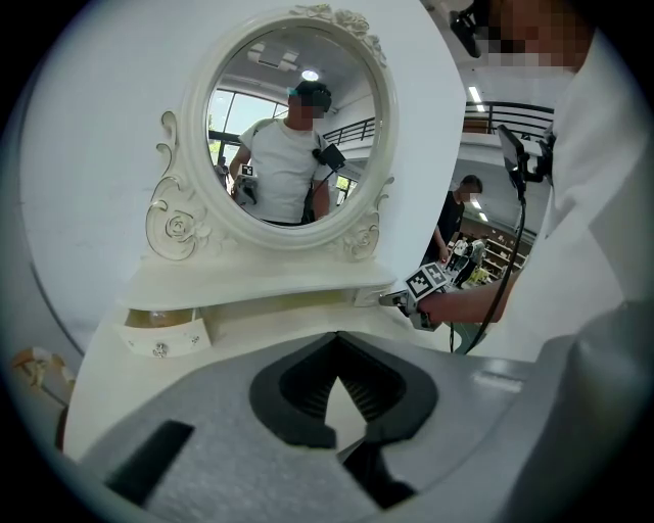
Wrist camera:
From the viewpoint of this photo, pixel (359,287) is 45.4 cm away.
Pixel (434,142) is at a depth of 58.9 cm.
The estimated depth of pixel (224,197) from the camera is 27.8 cm.
